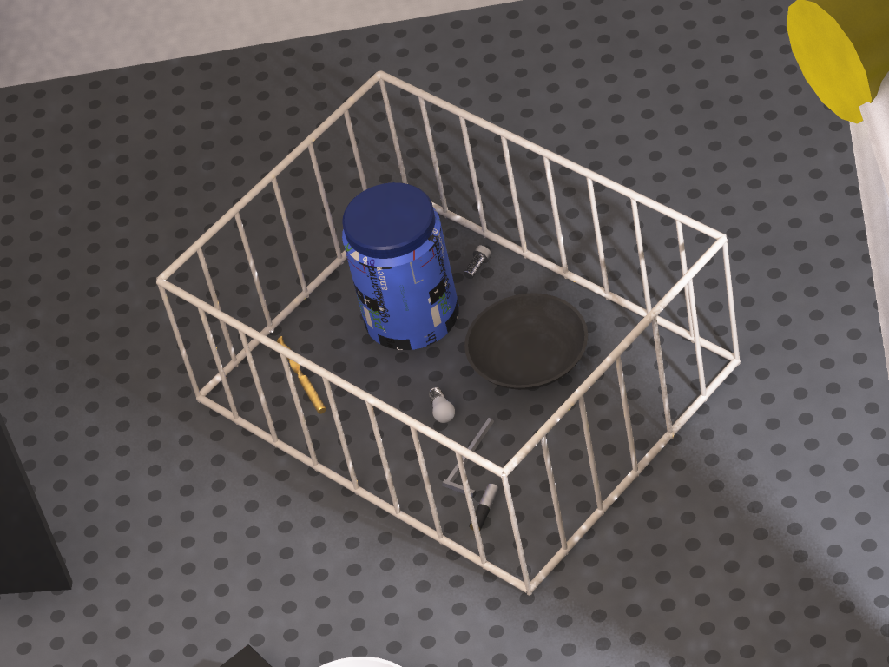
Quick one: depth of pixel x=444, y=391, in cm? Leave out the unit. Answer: 239
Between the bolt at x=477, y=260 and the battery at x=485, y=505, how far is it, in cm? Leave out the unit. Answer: 28
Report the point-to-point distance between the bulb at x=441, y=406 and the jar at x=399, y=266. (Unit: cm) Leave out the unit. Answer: 13
